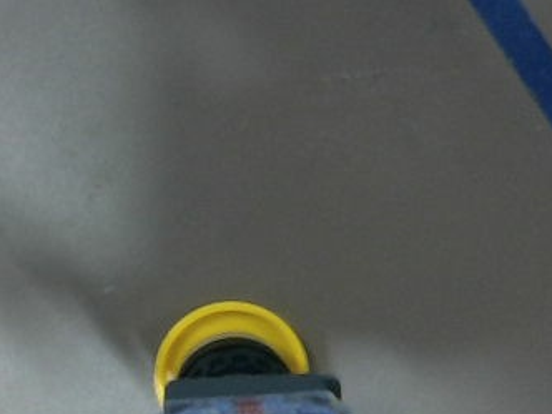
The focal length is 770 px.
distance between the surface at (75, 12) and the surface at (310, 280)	91 millimetres.
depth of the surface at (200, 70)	192 millimetres.
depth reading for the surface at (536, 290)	211 millimetres.
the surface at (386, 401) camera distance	211 millimetres.
